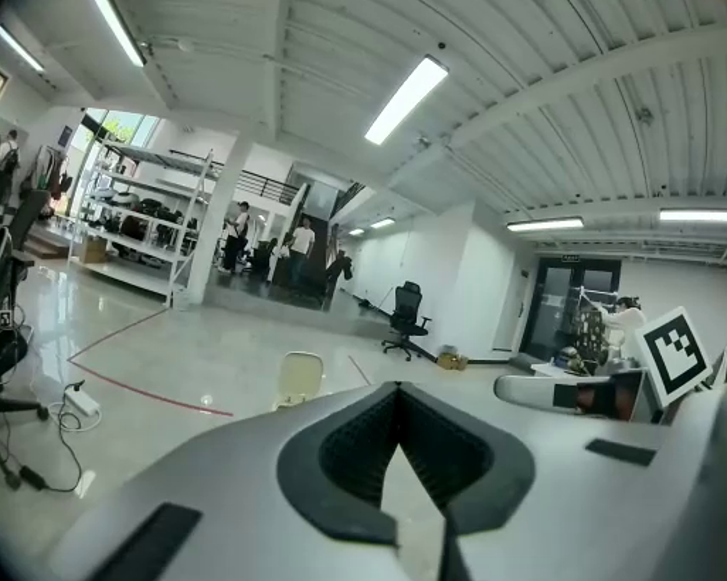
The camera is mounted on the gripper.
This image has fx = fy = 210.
[request] How much distance separates the camera from pixel (x=581, y=277), in metres? Tell me briefly.
[reply] 3.09 meters from the camera.
[request] How much distance separates the camera from pixel (x=458, y=99), in metres? Tell me briefly.
[reply] 1.46 meters from the camera.
[request] How much distance separates the camera from pixel (x=316, y=129), in metres? Tell me briefly.
[reply] 2.63 meters from the camera.
